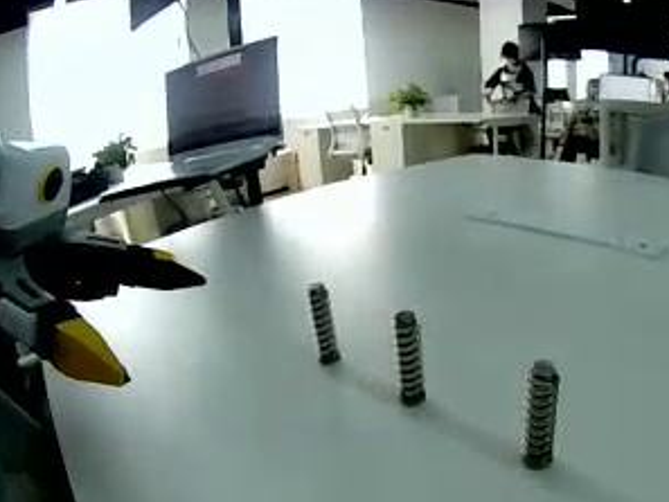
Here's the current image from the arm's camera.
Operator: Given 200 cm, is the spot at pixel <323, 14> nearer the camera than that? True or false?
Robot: false
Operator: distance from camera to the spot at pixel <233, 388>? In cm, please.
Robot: 33.0 cm
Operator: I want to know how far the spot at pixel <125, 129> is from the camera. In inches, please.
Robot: 146.4 in
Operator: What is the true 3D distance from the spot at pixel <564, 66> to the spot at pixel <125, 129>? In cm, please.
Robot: 388.1 cm
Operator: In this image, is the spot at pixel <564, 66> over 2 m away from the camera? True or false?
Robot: true
